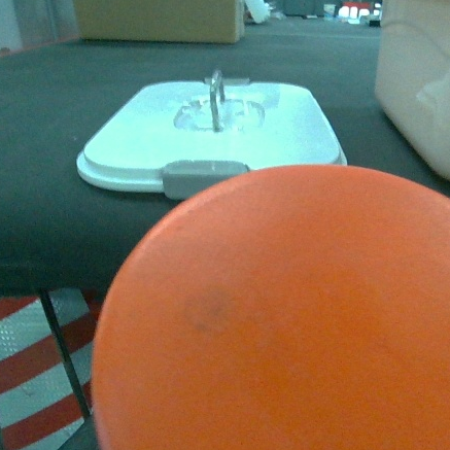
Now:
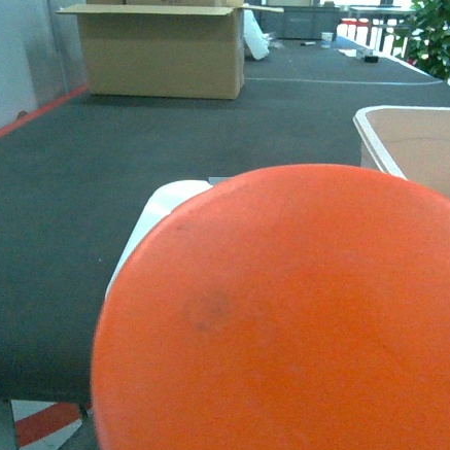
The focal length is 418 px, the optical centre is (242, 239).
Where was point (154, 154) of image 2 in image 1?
[146, 74]
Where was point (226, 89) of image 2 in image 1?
[224, 32]
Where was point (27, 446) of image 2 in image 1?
[5, 392]
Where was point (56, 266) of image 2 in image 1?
[23, 142]
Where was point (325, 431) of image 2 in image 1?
on the gripper
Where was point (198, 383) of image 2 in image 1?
moved
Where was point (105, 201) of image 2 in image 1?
[87, 100]
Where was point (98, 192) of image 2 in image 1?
[80, 95]
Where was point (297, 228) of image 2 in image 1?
moved
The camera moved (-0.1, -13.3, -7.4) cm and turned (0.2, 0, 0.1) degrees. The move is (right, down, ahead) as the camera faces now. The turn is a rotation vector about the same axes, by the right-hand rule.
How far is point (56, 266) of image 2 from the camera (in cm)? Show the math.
Same point in image 1: (23, 142)
Lens distortion: small
Without the rotation = (23, 142) rotated by (-0.2, 0, -0.1) degrees = (23, 144)
Parallax in y = 144 − 266 = -122 px
Pixels from centre = 144 − 239 = -95 px
Depth = (focal length × move down − pixels from centre × move ahead) ÷ parallax = (418 × (-13.3) − (-95) × (-7.4)) ÷ (-122) = (-5559.4 − 703) ÷ (-122) = -6262.4 ÷ (-122) = 51.3 cm
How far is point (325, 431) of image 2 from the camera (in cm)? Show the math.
Same point in image 1: it moves with the camera, so can't triangulate
Depth ≈ 6.0 cm
